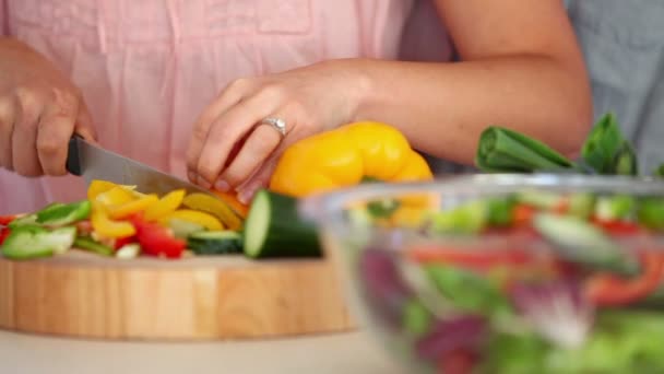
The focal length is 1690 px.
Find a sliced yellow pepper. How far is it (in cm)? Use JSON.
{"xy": [194, 219], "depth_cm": 107.1}
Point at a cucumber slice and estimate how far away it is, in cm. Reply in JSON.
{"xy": [584, 244], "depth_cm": 70.0}
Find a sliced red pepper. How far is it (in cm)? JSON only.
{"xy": [157, 240], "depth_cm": 101.0}
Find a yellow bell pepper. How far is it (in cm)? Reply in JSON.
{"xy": [347, 160], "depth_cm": 113.3}
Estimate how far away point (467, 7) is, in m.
1.46
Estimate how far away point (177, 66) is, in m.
1.54
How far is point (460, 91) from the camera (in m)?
1.39
